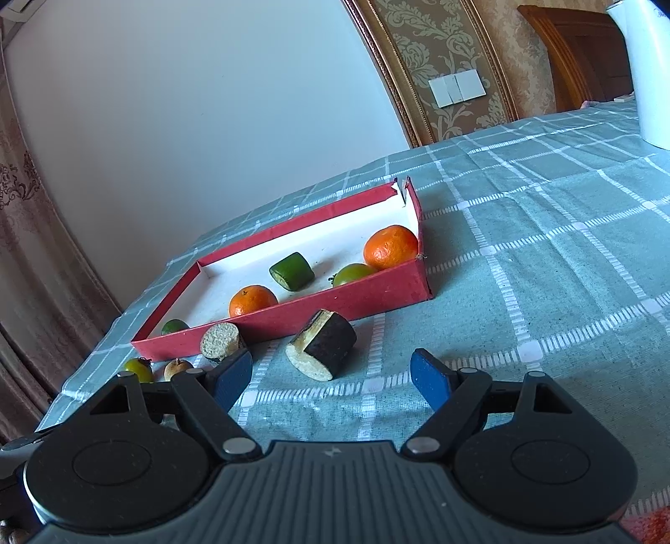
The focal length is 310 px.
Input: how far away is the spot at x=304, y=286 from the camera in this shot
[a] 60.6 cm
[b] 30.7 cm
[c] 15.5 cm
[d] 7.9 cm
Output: [b] 30.7 cm
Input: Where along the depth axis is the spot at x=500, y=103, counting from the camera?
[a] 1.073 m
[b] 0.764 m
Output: [b] 0.764 m
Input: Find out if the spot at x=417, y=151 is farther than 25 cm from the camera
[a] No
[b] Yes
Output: [b] Yes
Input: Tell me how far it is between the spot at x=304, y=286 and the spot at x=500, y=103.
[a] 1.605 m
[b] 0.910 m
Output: [b] 0.910 m
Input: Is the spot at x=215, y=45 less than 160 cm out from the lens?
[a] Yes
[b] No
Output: [a] Yes
